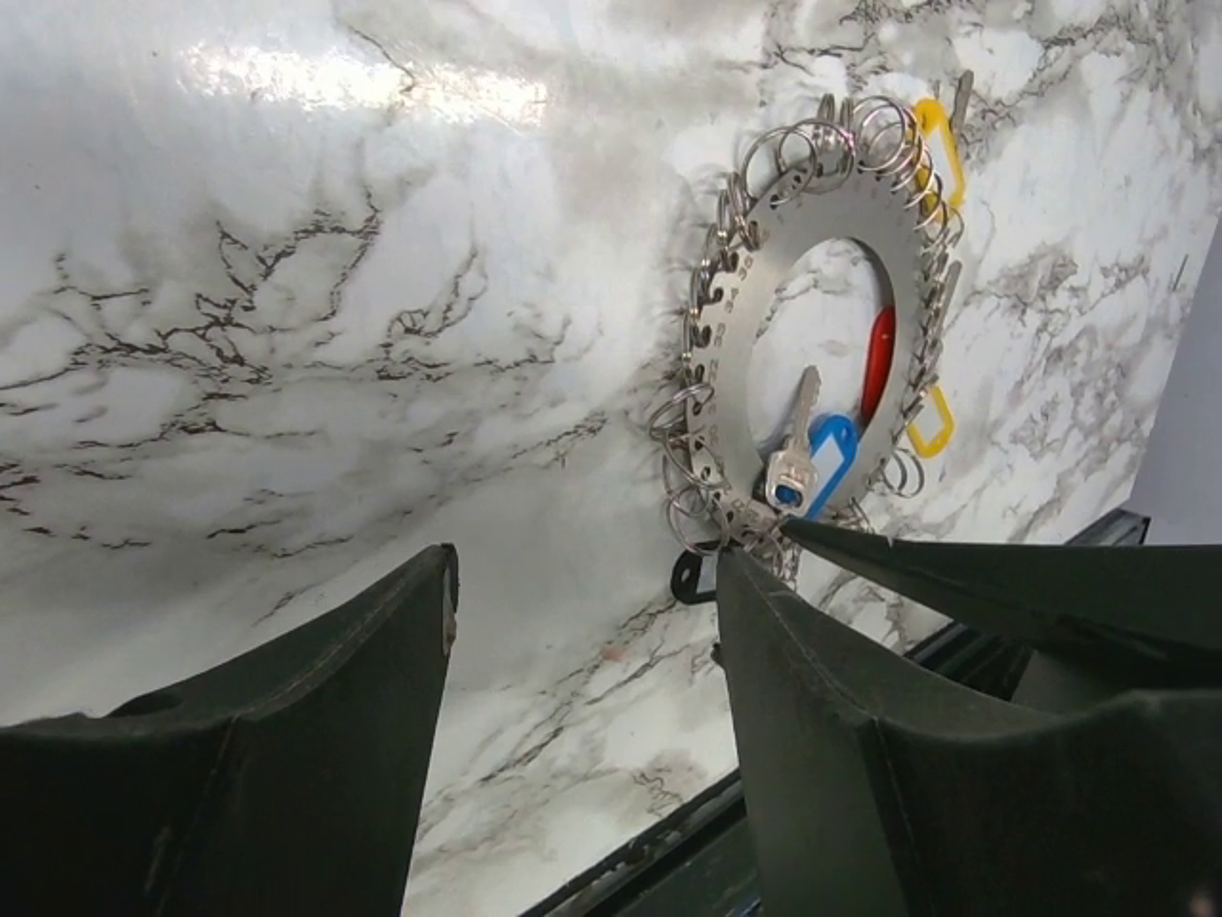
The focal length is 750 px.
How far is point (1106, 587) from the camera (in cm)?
14.9
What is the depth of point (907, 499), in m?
0.36
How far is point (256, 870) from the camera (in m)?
0.07
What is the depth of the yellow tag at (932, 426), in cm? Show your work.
Physical size ≈ 2.9 cm
Endpoints: (916, 454), (947, 403)
Size in pixels = √((947 − 916)² + (454 − 403)²) = 60 px
Distance from the camera = focal length × physical size ÷ size in pixels = 750 × 2.9 ÷ 60 = 36.2 cm
